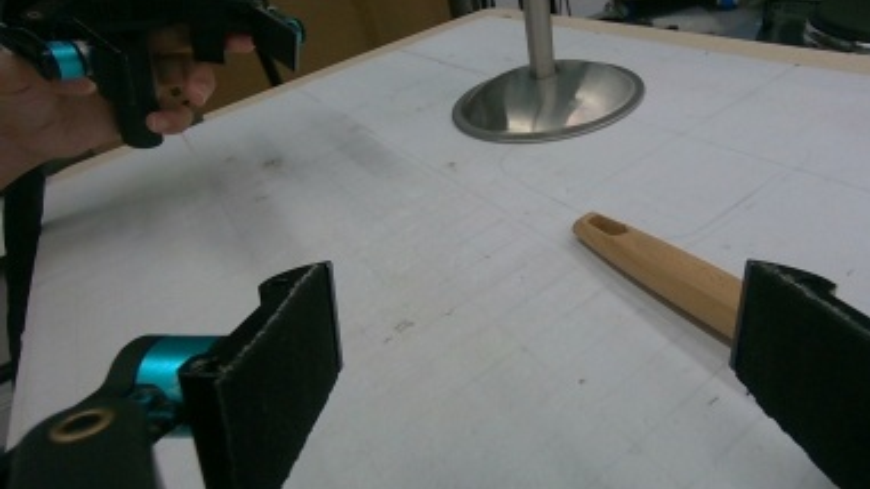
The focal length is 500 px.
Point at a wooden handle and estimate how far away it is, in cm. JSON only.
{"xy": [699, 289], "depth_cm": 18.5}
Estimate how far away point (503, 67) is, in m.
0.46
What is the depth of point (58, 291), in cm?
30.2
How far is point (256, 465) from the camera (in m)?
0.07
